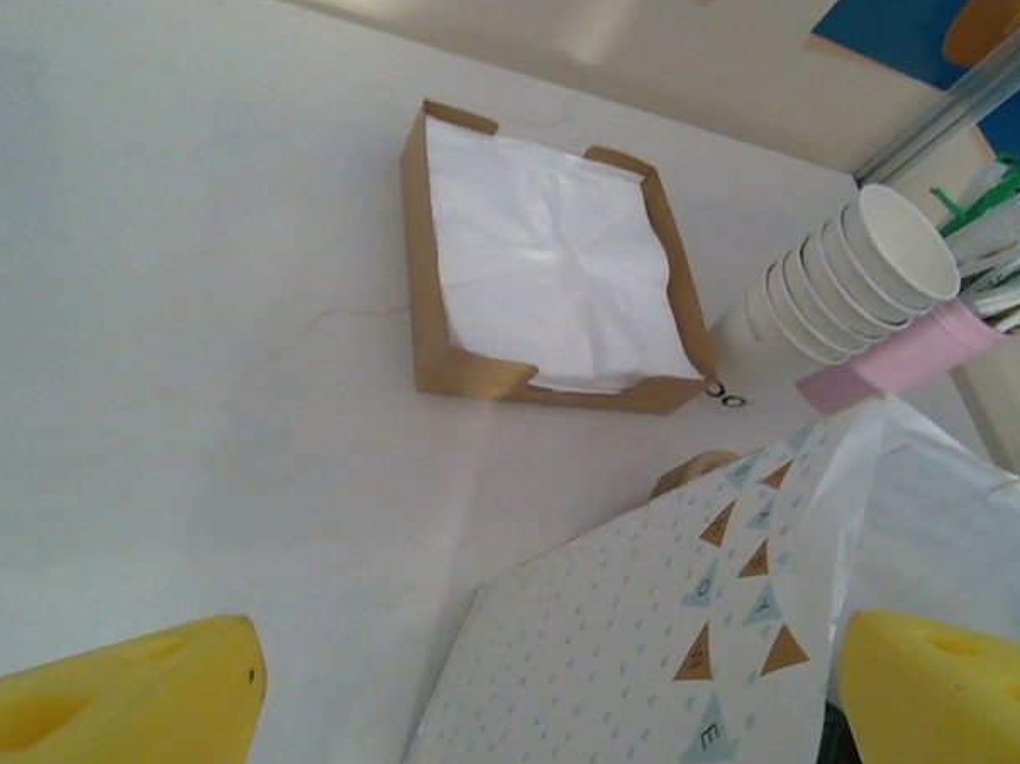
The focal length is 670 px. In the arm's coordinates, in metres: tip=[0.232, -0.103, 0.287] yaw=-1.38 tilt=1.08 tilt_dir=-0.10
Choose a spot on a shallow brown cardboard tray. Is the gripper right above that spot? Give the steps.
Shallow brown cardboard tray: at (446, 370)
Spot straight below the gripper: (269, 758)
Offset right in the picture ~ 0.056 m
Offset up in the picture ~ 0.207 m
Picture right, in the arm's axes = (cos(yaw), sin(yaw)) = (cos(-1.38), sin(-1.38)) = (0.190, -0.982)
Picture up, in the arm's axes = (-sin(yaw), cos(yaw)) = (0.982, 0.190)
Move = offset right * picture right + offset up * picture up = 0.056 * (0.190, -0.982) + 0.207 * (0.982, 0.190) = (0.214, -0.016) m
Goal = tip + move = (0.232, -0.103) + (0.214, -0.016) = (0.446, -0.119) m
Distance to move = sqrt(0.214**2 + (-0.016)**2) = 0.215 m
Lined up (within 0.02 m)? 0.215 >= 0.02, so no
